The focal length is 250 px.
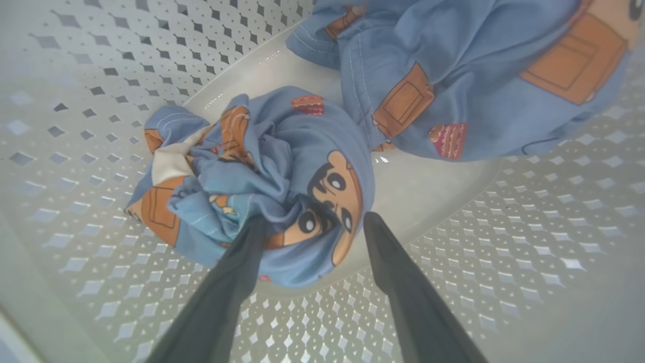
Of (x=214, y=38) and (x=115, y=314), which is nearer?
(x=115, y=314)

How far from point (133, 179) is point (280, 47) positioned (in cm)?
12.7

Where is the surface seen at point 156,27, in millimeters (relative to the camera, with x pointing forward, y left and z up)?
(112, 79, 79)

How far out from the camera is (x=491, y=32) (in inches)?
3.87

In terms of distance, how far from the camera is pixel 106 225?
0.12 metres

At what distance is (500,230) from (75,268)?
233mm

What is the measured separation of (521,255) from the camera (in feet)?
0.46

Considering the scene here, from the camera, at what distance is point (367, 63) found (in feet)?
0.49

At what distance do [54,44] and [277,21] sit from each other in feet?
0.36

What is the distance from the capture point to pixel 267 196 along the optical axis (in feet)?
0.35

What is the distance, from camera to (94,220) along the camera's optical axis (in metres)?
0.12

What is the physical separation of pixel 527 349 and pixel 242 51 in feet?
0.72

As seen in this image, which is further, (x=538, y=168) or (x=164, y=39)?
(x=538, y=168)

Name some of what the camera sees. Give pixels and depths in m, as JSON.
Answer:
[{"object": "basket", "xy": [76, 76], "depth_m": 0.103}]

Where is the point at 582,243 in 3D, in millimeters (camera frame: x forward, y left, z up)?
(124, -135, -26)

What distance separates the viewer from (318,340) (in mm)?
164

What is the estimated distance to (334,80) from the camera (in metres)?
0.18

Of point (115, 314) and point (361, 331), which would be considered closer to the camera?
point (115, 314)
